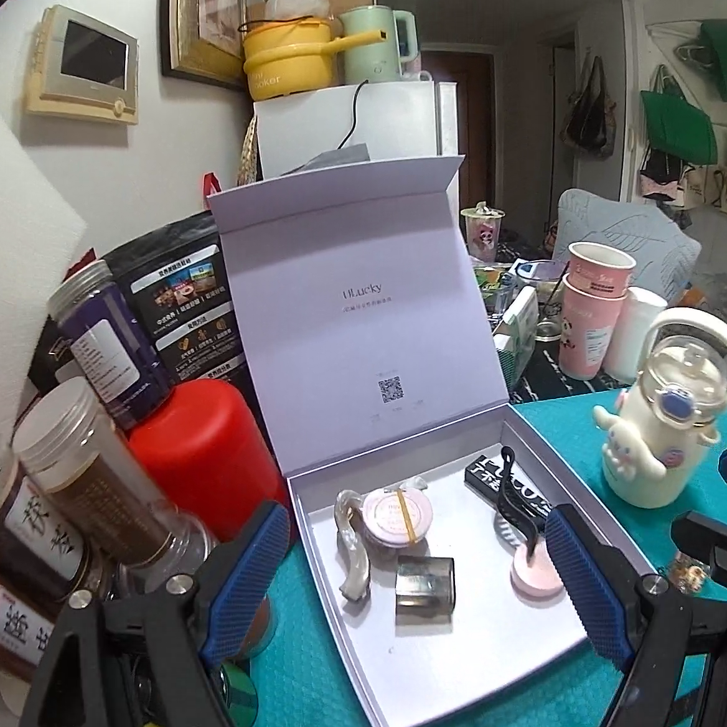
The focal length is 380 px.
Treating the picture as a map oriented with south at the top, which is further south: the cream character bottle @ (x=658, y=442) or the grey square clip @ (x=425, y=588)?
A) the grey square clip
B) the cream character bottle
=> B
If a person has spotted the pearly hair clip @ (x=353, y=554), is looking leftward in the picture the right advice for finding the black labelled bar?
A) no
B) yes
=> A
If the photo were rotated 180 degrees, which side of the cream character bottle @ (x=658, y=442) would the pink round compact be on, left or right?
A) right
B) left
=> A
If this photo were flipped vertically, which side of the grey square clip @ (x=425, y=588) would the red canister appear on, right or left?
A) left
B) right
=> A
If the frame stays fixed, which way must the picture move to put the red canister in the centre, left or right?
A) right
B) left
=> A
If the robot kept only the left half of the image, would the black labelled bar still be visible?
A) yes
B) no
=> B
